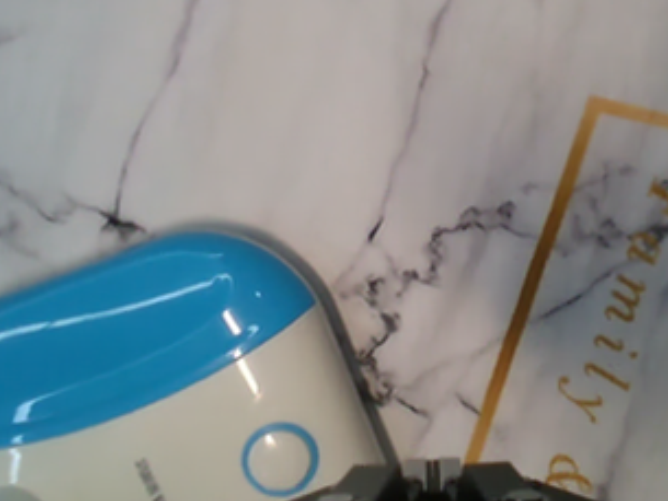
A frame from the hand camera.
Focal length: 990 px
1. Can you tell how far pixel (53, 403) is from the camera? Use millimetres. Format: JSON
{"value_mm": 369}
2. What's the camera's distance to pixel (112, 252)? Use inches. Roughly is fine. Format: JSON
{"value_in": 15}
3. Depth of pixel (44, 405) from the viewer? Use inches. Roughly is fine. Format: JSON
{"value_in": 15}
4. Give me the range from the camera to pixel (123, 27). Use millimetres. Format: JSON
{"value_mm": 367}
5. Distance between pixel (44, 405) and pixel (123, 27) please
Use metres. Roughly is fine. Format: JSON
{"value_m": 0.14}
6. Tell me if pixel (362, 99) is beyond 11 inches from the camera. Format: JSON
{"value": true}
